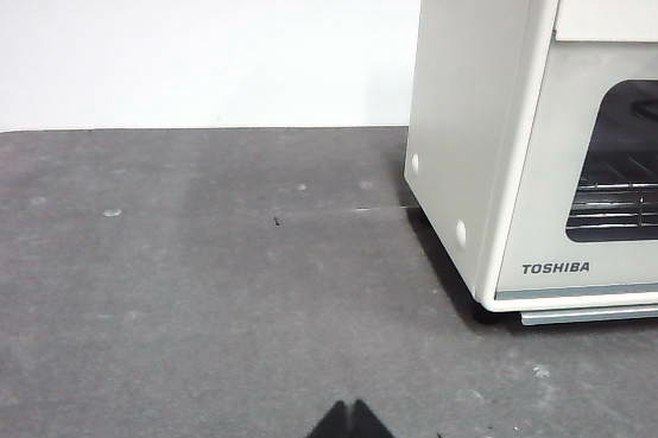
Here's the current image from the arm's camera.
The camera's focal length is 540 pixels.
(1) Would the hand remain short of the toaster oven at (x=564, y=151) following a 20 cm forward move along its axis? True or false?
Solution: false
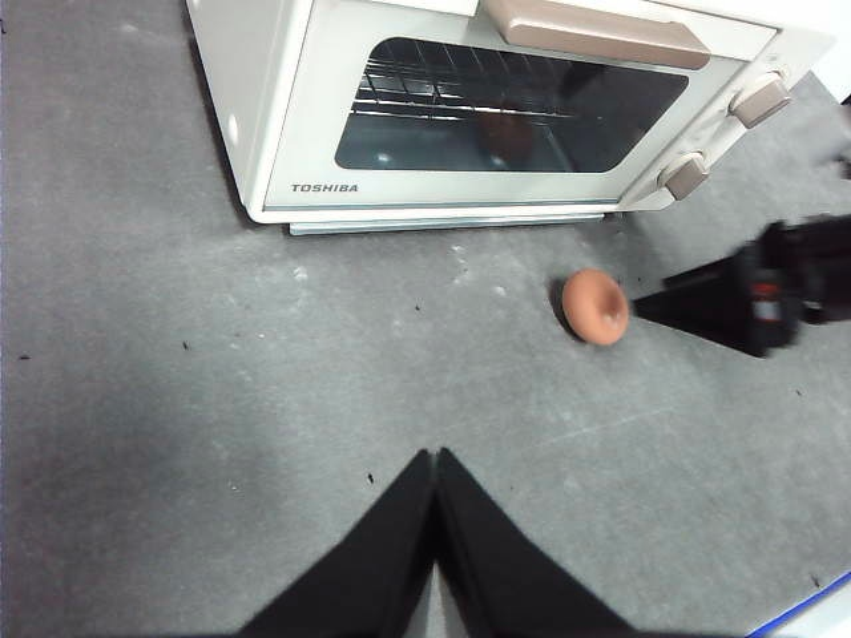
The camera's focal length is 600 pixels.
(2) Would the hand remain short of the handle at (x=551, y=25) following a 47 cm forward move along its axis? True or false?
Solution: false
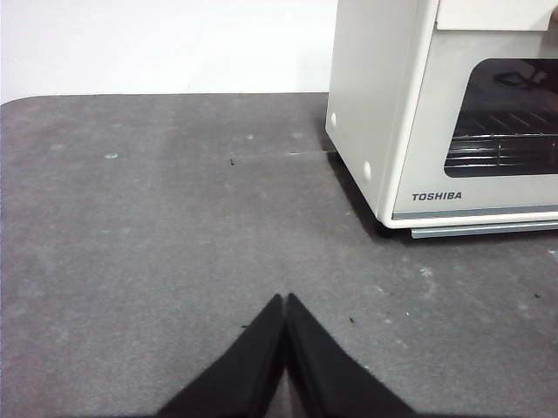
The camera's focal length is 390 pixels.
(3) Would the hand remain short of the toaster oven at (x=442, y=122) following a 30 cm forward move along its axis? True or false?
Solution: false
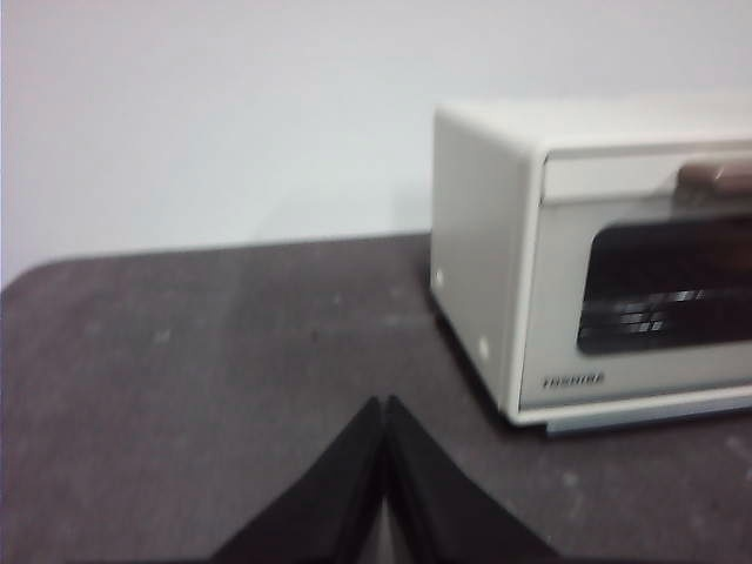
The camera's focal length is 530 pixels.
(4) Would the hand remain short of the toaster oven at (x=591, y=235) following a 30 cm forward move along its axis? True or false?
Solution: false
